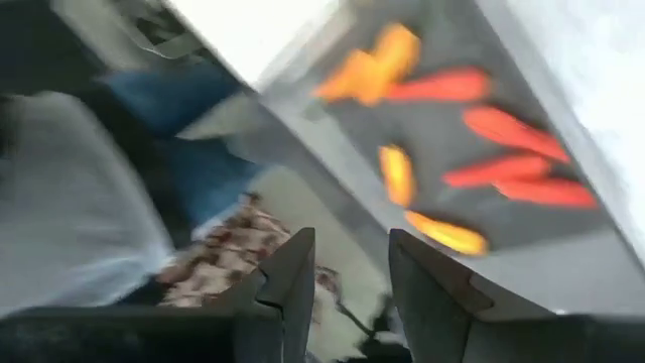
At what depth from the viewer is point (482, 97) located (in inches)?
7.19

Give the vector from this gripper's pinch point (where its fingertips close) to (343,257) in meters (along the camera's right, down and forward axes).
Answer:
(0.085, 0.374, 1.632)

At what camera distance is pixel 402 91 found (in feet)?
0.662

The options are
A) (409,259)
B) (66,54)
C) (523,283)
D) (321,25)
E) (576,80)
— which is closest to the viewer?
(409,259)

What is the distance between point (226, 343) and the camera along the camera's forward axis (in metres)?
0.035

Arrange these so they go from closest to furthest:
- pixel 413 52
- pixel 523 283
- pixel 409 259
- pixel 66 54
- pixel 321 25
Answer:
pixel 409 259
pixel 413 52
pixel 321 25
pixel 523 283
pixel 66 54

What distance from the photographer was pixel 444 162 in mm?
218

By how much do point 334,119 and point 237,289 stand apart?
19.4 cm

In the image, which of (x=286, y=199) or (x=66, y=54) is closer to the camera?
(x=286, y=199)

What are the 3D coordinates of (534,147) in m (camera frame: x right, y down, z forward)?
(0.117, -0.020, 0.181)

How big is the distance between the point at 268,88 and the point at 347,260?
156.3cm

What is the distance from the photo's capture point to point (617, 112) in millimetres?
157

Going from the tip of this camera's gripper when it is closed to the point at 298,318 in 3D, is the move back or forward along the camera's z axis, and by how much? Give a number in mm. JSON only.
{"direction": "back", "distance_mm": 39}

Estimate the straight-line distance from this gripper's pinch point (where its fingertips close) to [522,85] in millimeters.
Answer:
131

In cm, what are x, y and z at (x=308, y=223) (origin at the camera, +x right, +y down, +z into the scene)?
(-8.5, 20.5, 169.8)

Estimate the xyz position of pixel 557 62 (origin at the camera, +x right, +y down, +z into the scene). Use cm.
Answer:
(11.3, -5.9, 15.7)

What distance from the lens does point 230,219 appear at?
5.756 feet

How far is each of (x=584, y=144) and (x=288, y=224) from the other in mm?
1687

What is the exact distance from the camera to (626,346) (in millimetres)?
36

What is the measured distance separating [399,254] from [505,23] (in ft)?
0.446

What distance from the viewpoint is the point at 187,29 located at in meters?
0.261

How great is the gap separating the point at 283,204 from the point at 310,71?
1511 mm

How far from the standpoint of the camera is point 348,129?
24.3 centimetres

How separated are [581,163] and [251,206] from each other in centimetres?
173.8

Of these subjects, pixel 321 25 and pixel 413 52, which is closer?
pixel 413 52

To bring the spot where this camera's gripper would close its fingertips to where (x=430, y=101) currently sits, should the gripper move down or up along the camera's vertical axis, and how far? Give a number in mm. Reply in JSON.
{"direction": "up", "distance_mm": 69}
